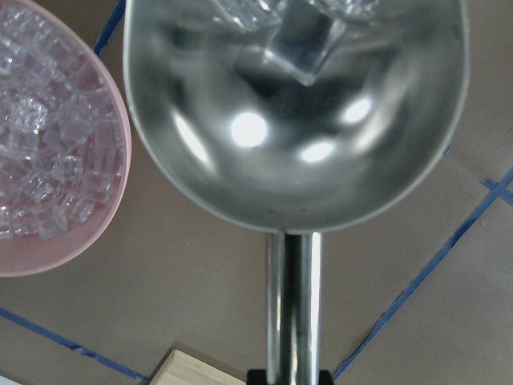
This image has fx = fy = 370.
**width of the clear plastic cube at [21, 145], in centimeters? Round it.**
2 cm

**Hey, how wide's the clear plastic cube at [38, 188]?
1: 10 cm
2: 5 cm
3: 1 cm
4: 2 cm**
4

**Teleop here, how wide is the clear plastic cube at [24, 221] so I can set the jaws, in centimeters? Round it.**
2 cm

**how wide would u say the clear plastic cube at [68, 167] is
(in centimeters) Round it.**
2 cm

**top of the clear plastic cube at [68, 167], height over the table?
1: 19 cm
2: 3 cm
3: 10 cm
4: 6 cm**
4

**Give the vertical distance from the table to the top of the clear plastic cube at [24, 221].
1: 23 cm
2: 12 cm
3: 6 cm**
3

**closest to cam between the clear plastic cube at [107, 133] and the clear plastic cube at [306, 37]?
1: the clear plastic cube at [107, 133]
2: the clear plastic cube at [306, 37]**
2

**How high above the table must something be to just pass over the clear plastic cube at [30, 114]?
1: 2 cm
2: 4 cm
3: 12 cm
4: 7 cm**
4

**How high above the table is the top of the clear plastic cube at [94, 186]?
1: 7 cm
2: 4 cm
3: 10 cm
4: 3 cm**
1

